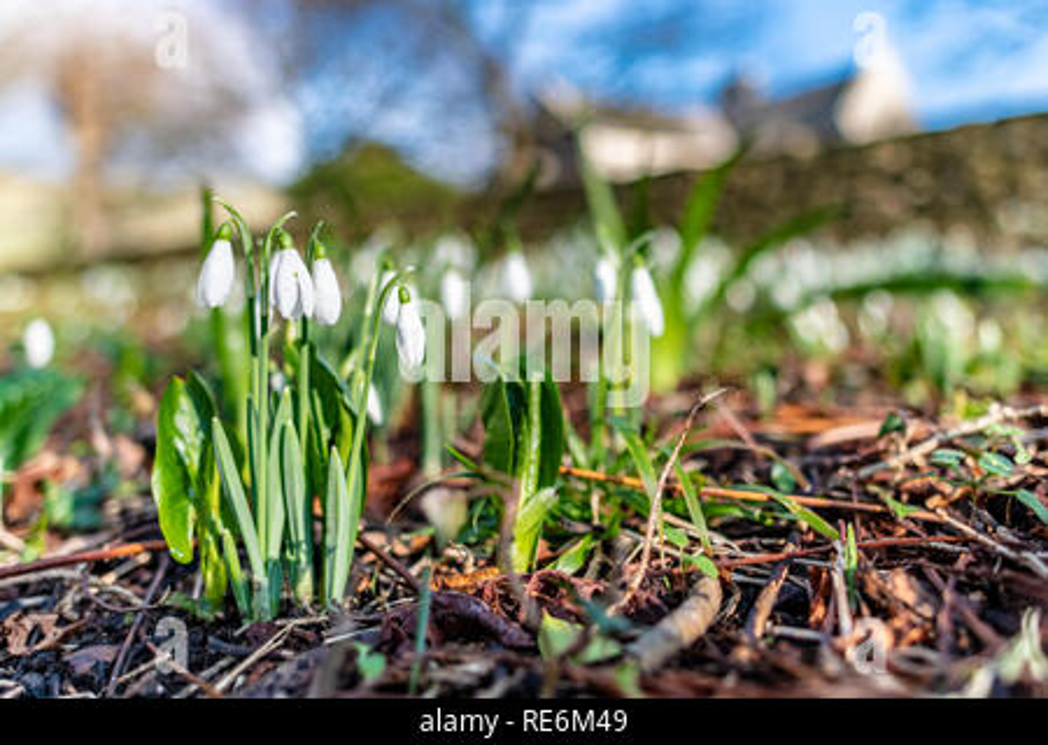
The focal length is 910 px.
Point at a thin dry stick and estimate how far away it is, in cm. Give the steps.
Pixel: (744, 494)
Edges: (562, 471), (939, 518)
Size in pixels = √((939 - 562)² + (518 - 471)²) = 380 px
Actual size ≈ 13.0 cm
Distance = focal length × actual size / size in pixels = 910 × 13.0 / 380 = 31.1 cm
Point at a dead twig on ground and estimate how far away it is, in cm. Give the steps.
Pixel: (136, 629)
Edges: (105, 697), (166, 555)
Size in pixels = √((166 - 105)² + (697 - 555)²) = 155 px
Actual size ≈ 4.5 cm
Distance = focal length × actual size / size in pixels = 910 × 4.5 / 155 = 26.4 cm
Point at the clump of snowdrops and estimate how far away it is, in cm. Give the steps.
Pixel: (280, 431)
Edges: (243, 613), (317, 226)
Size in pixels = √((317 - 243)² + (613 - 226)²) = 394 px
Actual size ≈ 12.0 cm
Distance = focal length × actual size / size in pixels = 910 × 12.0 / 394 = 27.7 cm
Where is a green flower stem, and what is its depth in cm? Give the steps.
Pixel: (359, 434)
Edges: (338, 597), (394, 275)
Size in pixels = √((394 - 338)² + (597 - 275)²) = 327 px
Actual size ≈ 9.8 cm
Distance = focal length × actual size / size in pixels = 910 × 9.8 / 327 = 27.3 cm
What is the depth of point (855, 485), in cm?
31.9
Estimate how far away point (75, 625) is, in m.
0.288
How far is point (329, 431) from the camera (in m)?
0.290
